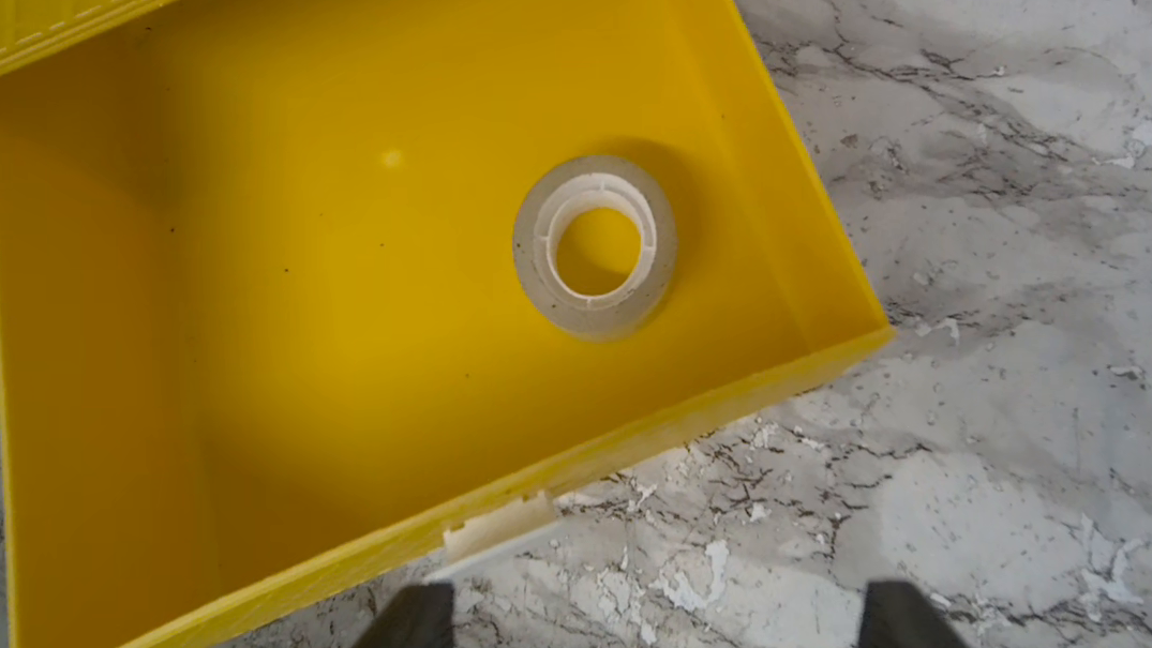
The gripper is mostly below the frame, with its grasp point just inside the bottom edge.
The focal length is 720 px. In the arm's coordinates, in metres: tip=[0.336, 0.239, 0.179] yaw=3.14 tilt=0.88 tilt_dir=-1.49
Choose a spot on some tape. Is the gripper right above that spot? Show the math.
Tape: at (604, 183)
Spot straight below the gripper: (688, 588)
Error right in the image ≈ -0.018 m
Error up in the image ≈ 0.099 m
Image right, in the arm's axes = (cos(yaw), sin(yaw)) = (cos(3.14), sin(3.14)) = (-1.000, 0.002)
Image up, in the arm's axes = (-sin(yaw), cos(yaw)) = (-0.002, -1.000)
Move = error right · image right + error up · image up = -0.018 · (-1.000, 0.002) + 0.099 · (-0.002, -1.000) = (0.018, -0.099) m
Target = tip + move = (0.336, 0.239) + (0.018, -0.099) = (0.354, 0.140) m
Length of the move = √(0.018² + (-0.099)²) = 0.101 m
Lined up (within 0.02 m)? 0.101 ≥ 0.02, so no
